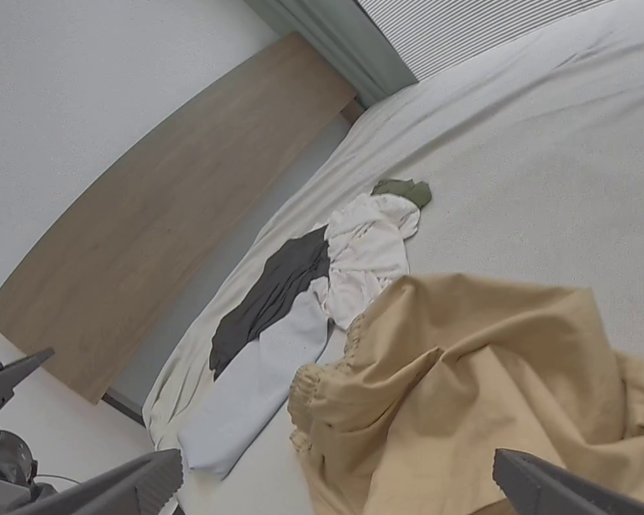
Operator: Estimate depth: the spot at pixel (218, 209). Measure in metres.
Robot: Its depth is about 1.028 metres.
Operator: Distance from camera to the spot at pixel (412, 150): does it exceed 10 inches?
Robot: yes
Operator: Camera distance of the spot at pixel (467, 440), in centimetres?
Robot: Its depth is about 17.3 centimetres.
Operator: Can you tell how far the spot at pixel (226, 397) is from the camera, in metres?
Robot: Roughly 0.474 metres from the viewpoint.
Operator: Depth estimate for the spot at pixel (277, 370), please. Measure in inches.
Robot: It's about 17.9 inches away.
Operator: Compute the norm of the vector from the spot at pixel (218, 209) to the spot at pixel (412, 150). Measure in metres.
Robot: Around 0.613 metres, point to point.
